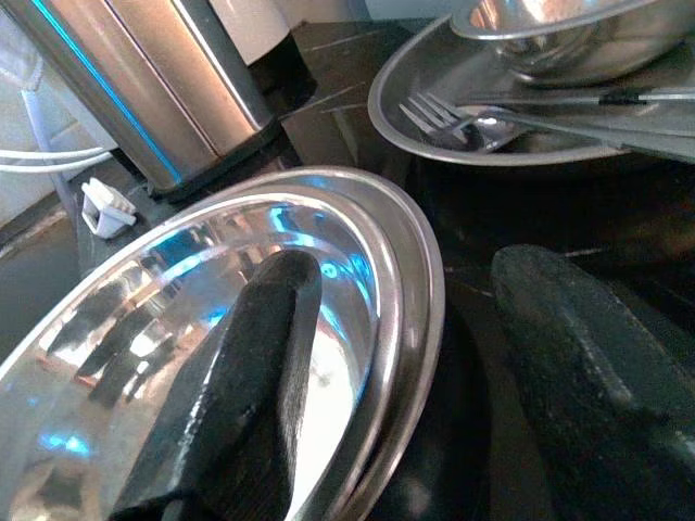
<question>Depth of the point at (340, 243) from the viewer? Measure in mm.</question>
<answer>145</answer>
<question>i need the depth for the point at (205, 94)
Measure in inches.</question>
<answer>11.5</answer>
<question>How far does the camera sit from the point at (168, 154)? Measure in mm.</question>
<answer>297</answer>
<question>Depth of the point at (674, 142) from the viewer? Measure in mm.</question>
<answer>120</answer>
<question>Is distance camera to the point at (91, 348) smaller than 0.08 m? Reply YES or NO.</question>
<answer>NO.</answer>
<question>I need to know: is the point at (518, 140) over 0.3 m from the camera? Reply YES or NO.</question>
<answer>NO.</answer>
